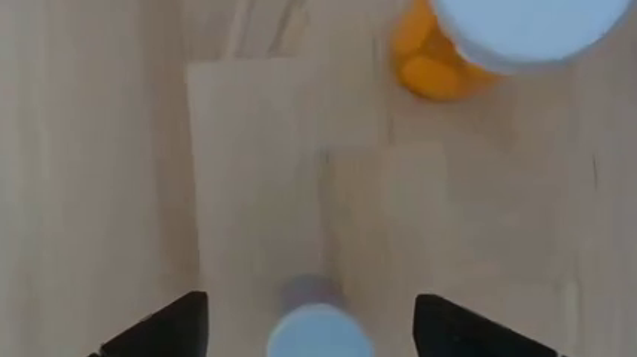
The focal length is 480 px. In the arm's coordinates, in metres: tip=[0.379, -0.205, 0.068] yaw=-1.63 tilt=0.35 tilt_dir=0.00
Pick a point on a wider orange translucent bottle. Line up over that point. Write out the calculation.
Wider orange translucent bottle: at (496, 31)
Going straight down, the gripper lands at: (316, 314)
Offset right in the picture ≈ 0.039 m
Offset up in the picture ≈ 0.064 m
Picture right, in the arm's axes = (cos(yaw), sin(yaw)) = (cos(-1.63), sin(-1.63)) = (-0.059, -0.998)
Picture up, in the arm's axes = (-sin(yaw), cos(yaw)) = (0.998, -0.059)
Move = offset right × picture right + offset up × picture up = 0.039 × (-0.059, -0.998) + 0.064 × (0.998, -0.059) = (0.062, -0.043) m
Target = tip + move = (0.379, -0.205) + (0.062, -0.043) = (0.441, -0.248) m
Length of the move = √(0.062² + (-0.043)²) = 0.075 m
Already lined up (within 0.02 m)? 0.075 ≥ 0.02, so no
